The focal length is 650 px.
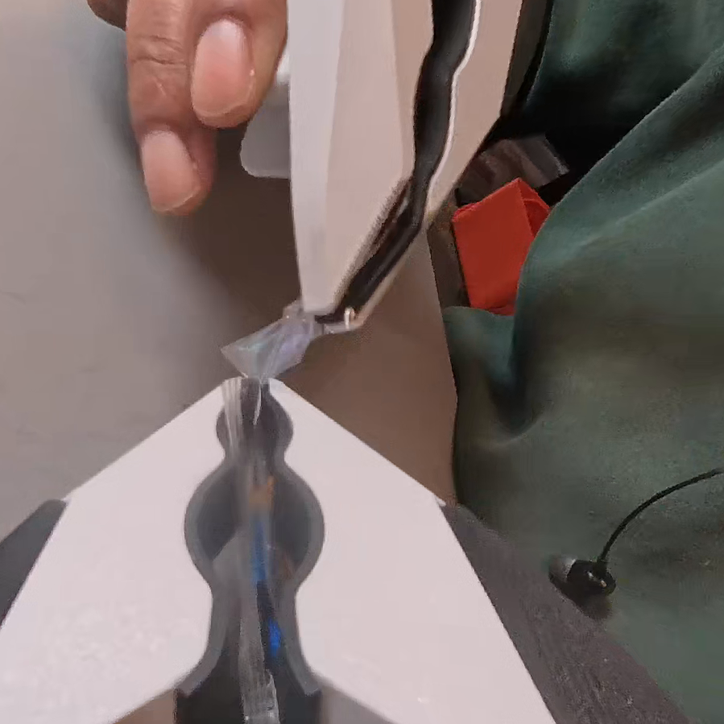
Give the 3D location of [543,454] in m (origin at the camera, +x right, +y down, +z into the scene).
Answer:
(0.072, 0.041, 0.281)

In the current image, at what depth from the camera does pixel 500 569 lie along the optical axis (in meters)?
0.086

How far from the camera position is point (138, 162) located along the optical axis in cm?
20.0

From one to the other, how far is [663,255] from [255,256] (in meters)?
0.178

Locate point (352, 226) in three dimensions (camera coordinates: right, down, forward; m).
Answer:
(-0.003, -0.021, 0.111)

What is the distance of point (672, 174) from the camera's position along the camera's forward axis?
1.110 feet

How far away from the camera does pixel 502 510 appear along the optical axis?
0.915 feet

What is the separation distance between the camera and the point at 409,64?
0.379 feet

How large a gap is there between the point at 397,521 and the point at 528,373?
0.239 m

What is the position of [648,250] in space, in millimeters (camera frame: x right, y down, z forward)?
(117, -43, 309)

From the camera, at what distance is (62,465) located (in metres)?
0.137

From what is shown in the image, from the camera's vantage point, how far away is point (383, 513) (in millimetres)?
94

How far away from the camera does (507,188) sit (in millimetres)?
2143

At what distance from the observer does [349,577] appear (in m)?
0.082
